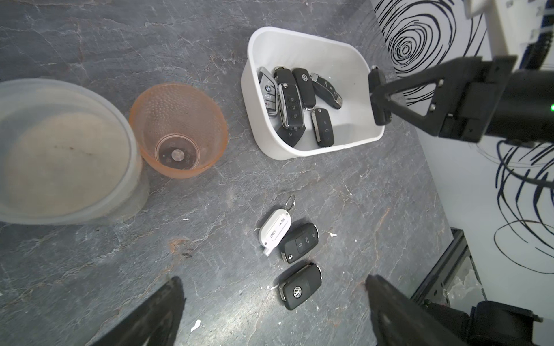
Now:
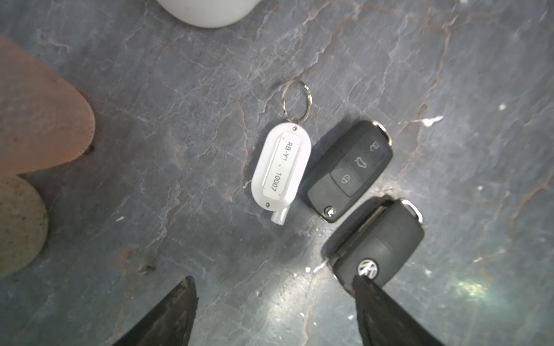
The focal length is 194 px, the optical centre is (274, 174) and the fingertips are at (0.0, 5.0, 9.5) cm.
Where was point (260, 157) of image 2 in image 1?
[269, 219]
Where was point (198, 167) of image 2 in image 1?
[237, 210]
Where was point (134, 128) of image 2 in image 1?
[215, 177]
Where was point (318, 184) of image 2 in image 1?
[289, 242]
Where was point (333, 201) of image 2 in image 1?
[293, 252]
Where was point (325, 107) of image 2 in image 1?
[298, 210]
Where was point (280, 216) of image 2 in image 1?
[268, 251]
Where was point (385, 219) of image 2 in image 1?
[310, 269]
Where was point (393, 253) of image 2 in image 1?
[309, 288]
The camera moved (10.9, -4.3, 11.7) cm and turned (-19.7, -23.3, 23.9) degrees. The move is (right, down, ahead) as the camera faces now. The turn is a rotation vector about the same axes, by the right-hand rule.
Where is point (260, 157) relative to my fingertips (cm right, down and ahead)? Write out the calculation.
In image 1: (269, 219)
Lens distortion: small
With the camera's turn undone = (269, 219) rotated by (19.7, 23.3, -23.9) degrees = (356, 134)
Disparity in x = 356 - 260 = 96 px
Pixels from centre = 356 - 274 = 82 px
Depth = (focal length * move right - pixels from centre * move ahead) / disparity = (194 * 10.9 - 82 * 11.7) / 96 = (2114.6 - 959.4) / 96 = 1155.2 / 96 = 12.0 cm
Right of the camera = (x - centre x) * depth / focal length = (260 - 274) * 12.0 / 194 = -0.9 cm
Down from the camera = (y - centre y) * depth / focal length = (157 - 174) * 12.0 / 194 = -1.1 cm
From the fingertips = (right, down, depth) - fingertips = (-0.9, -1.1, 12.0) - (0.0, 5.0, 9.5) = (-0.9, -6.1, 2.5) cm
Between the fingers? no
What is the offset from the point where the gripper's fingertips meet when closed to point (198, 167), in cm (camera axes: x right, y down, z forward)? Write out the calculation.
In image 1: (237, 210)
Lens distortion: small
With the camera's turn undone = (237, 210) rotated by (19.7, 23.3, -23.9) degrees = (319, 139)
Disparity in x = 319 - 198 = 121 px
Pixels from centre = 319 - 274 = 45 px
Depth = (focal length * move right - pixels from centre * move ahead) / disparity = (194 * 10.9 - 45 * 11.7) / 121 = (2114.6 - 526.5) / 121 = 1588.1 / 121 = 13.1 cm
Right of the camera = (x - centre x) * depth / focal length = (198 - 274) * 13.1 / 194 = -5.1 cm
Down from the camera = (y - centre y) * depth / focal length = (167 - 174) * 13.1 / 194 = -0.5 cm
From the fingertips = (right, down, depth) - fingertips = (-5.1, -0.5, 13.1) - (0.0, 5.0, 9.5) = (-5.1, -5.5, 3.6) cm
Between the fingers? no
